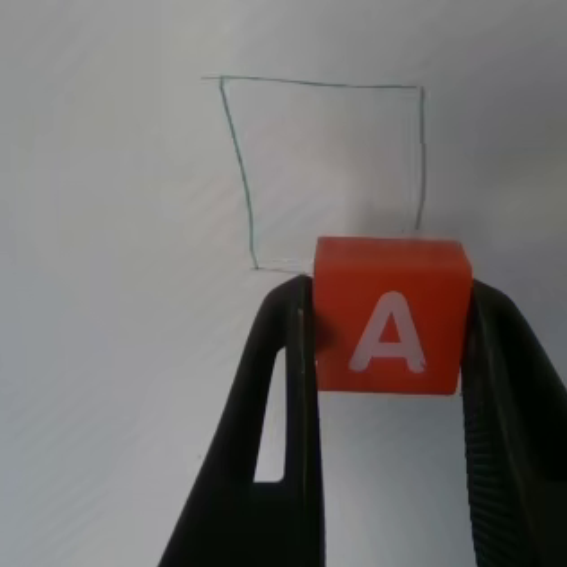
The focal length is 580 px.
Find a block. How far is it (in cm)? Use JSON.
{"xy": [390, 284], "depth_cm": 10.9}
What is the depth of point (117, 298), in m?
0.165
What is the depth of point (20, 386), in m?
0.179
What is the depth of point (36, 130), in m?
0.149
